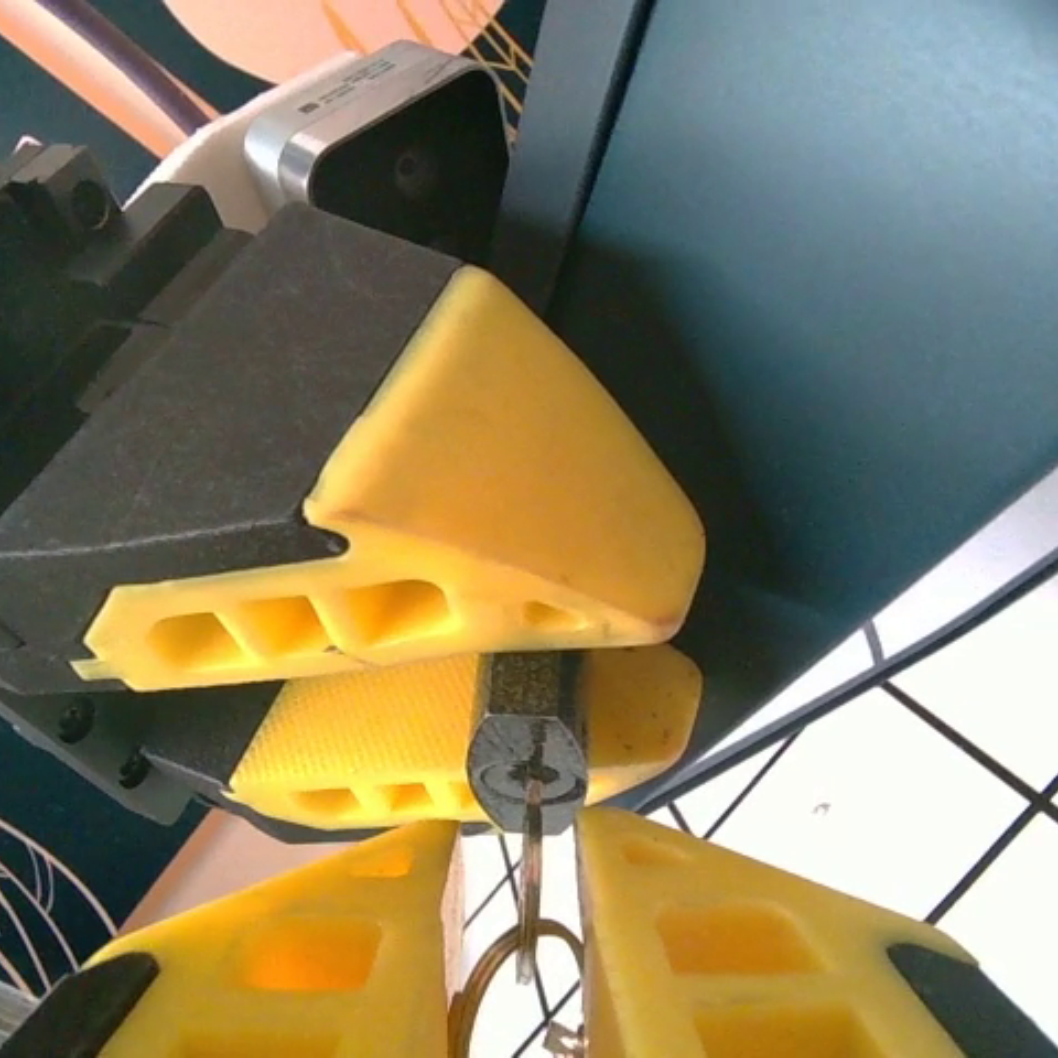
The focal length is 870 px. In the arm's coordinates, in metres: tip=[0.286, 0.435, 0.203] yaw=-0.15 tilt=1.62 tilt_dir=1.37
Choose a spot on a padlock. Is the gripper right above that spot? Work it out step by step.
Padlock: pixel (523, 746)
Going straight down, the gripper lands at: (514, 859)
Offset right in the image ~ 0.011 m
Offset up in the image ~ 0.003 m
Image right, in the arm's axes = (cos(yaw), sin(yaw)) = (cos(-0.15), sin(-0.15)) = (0.989, -0.149)
Image up, in the arm's axes = (-sin(yaw), cos(yaw)) = (0.149, 0.989)
Move = offset right * image right + offset up * image up = 0.011 * (0.989, -0.149) + 0.003 * (0.149, 0.989) = (0.011, 0.001) m
Target = tip + move = (0.286, 0.435) + (0.011, 0.001) = (0.297, 0.436) m
Distance to move = sqrt(0.011**2 + 0.001**2) = 0.011 m
Lined up (within 0.02 m)? 0.011 < 0.02, so yes
